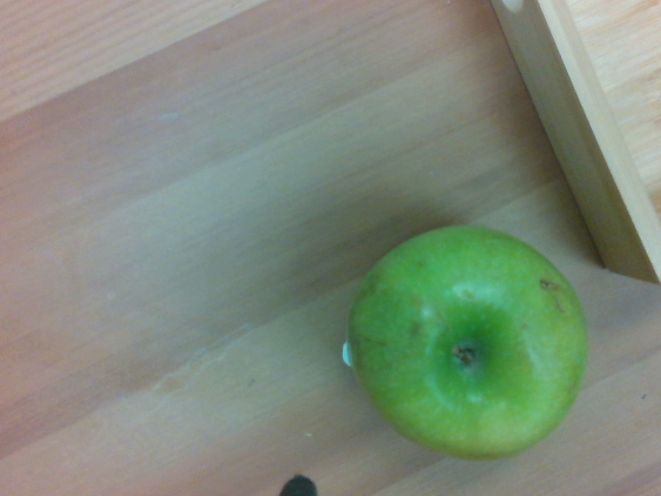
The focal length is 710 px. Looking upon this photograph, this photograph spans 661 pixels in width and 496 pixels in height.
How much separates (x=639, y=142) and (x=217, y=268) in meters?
0.16

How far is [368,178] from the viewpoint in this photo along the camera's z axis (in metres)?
0.25

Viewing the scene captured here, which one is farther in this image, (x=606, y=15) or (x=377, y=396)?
(x=606, y=15)

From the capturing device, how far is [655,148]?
10.02 inches

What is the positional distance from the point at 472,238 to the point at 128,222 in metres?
0.12

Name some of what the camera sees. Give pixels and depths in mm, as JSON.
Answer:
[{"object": "apple", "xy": [469, 336], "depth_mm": 192}]

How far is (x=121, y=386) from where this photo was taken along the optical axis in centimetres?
24.8

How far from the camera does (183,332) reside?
24.9 cm

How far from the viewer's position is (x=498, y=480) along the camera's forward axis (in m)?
0.26

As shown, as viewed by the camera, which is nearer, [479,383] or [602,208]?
[479,383]

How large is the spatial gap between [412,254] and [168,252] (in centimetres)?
9.1

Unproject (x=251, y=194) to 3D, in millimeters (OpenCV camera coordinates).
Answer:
(-28, -19, 249)

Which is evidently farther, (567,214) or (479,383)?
(567,214)

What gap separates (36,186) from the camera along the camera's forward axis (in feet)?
0.80

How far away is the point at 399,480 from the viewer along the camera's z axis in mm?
257

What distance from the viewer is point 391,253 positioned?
0.697 ft

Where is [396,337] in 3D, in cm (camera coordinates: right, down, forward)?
(1.8, 2.4, 19.3)

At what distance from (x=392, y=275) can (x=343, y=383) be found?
0.07 m
